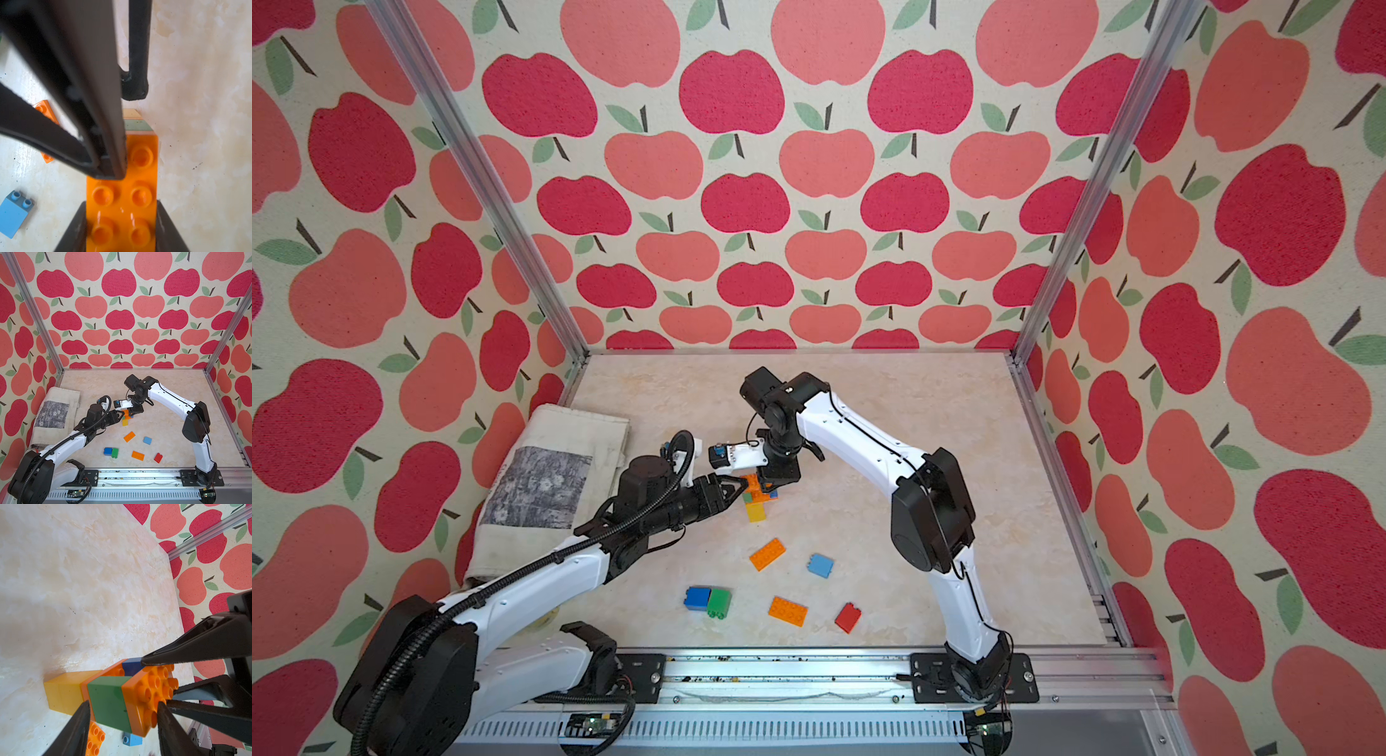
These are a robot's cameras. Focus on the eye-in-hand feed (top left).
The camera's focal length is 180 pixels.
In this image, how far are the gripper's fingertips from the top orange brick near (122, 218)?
0.024 meters.

